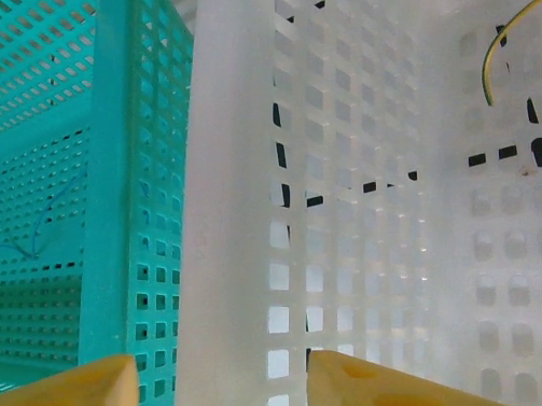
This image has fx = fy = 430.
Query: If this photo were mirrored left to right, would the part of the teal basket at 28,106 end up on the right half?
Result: yes
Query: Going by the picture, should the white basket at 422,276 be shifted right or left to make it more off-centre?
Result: right
